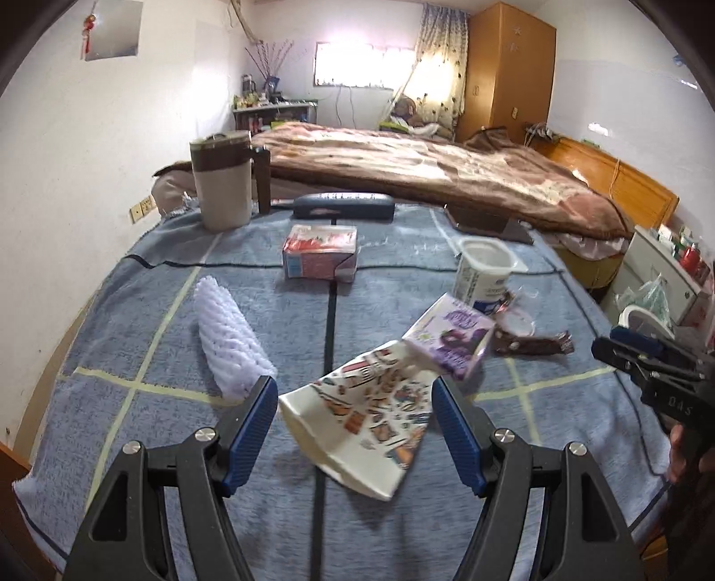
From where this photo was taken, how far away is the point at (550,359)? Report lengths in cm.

20.8

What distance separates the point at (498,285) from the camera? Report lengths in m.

0.223

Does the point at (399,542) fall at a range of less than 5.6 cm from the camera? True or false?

False.

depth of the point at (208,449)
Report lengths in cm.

6.6

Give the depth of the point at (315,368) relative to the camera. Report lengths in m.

0.195

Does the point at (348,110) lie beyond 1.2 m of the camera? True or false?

True.

